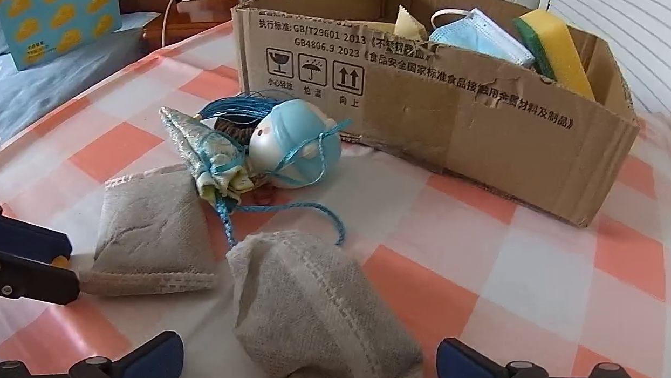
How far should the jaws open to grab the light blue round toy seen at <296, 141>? 1.8 in
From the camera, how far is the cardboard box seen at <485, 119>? 7.6 in
